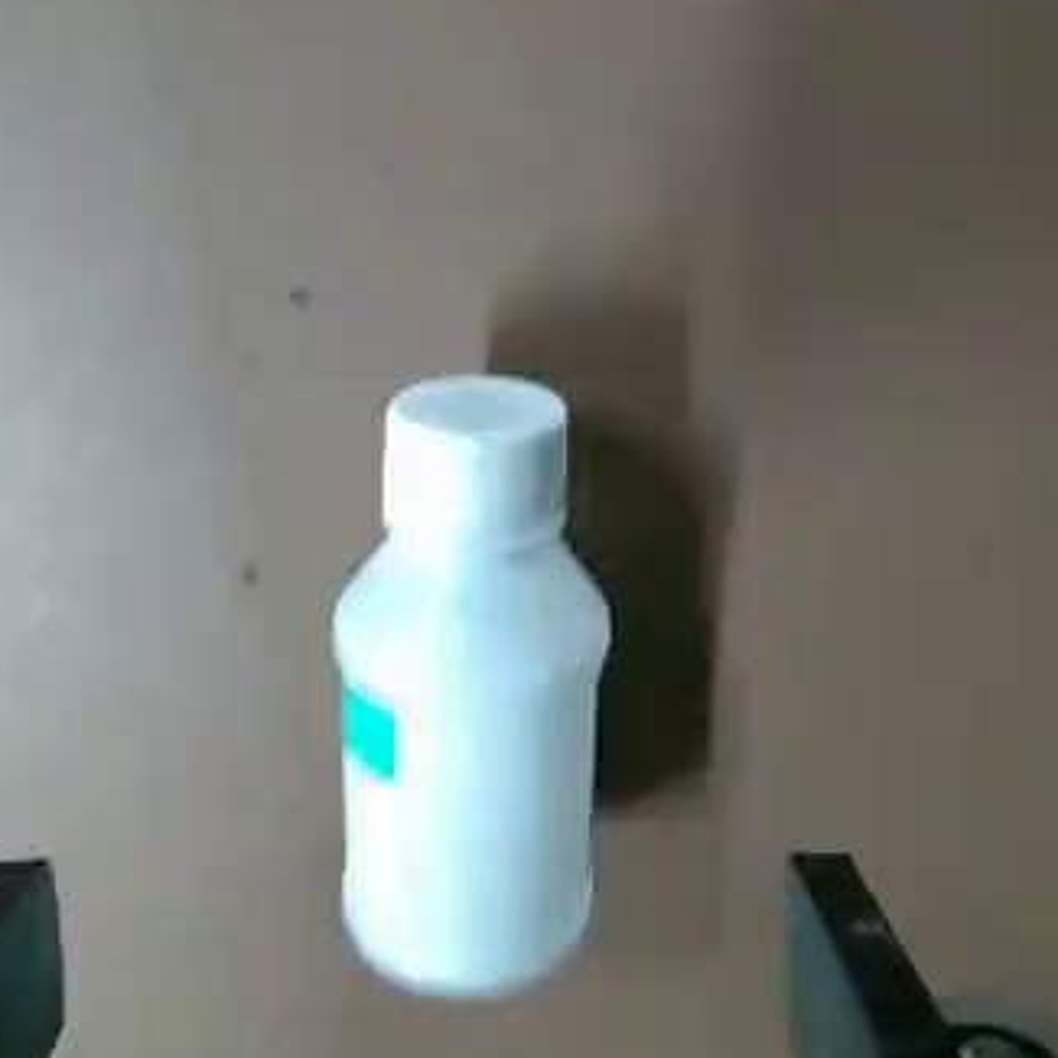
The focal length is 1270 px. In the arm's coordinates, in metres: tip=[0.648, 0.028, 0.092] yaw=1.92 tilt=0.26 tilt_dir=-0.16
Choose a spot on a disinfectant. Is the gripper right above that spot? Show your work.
Disinfectant: pixel (473, 766)
Where the gripper would land: (482, 690)
Error right in the image ≈ -0.002 m
Error up in the image ≈ -0.014 m
Image right, in the arm's axes = (cos(yaw), sin(yaw)) = (cos(1.92), sin(1.92)) = (-0.342, 0.940)
Image up, in the arm's axes = (-sin(yaw), cos(yaw)) = (-0.940, -0.342)
Move = error right * image right + error up * image up = -0.002 * (-0.342, 0.940) + (-0.014) * (-0.940, -0.342) = (0.014, 0.003) m
Goal = tip + move = (0.648, 0.028) + (0.014, 0.003) = (0.662, 0.031) m
Distance to move = sqrt(0.014^2 + 0.003^2) = 0.014 m
Lined up (within 0.02 m)? 0.014 < 0.02, so yes
